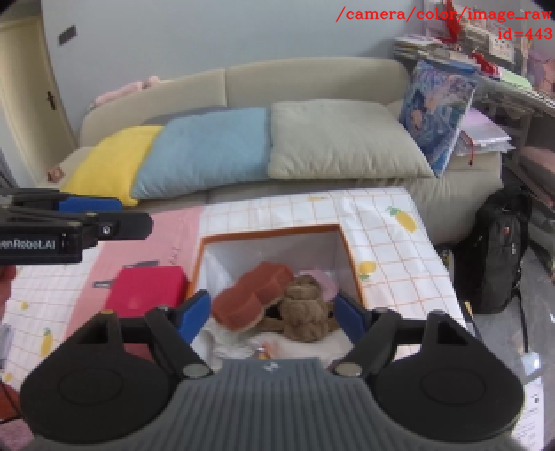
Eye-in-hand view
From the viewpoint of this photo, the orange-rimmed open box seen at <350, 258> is 326 millimetres away.
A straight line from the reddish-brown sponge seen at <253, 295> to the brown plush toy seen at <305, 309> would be 68 millimetres long.
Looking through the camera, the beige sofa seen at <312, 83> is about 1105 millimetres away.
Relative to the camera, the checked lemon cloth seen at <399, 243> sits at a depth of 486 millimetres.
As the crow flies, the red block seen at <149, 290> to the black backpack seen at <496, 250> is 891 millimetres.
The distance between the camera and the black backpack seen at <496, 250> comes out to 580 millimetres.
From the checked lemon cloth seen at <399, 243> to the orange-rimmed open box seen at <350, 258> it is 223 millimetres.
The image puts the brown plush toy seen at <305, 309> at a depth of 298 millimetres.
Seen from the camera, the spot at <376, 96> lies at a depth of 1121 millimetres.
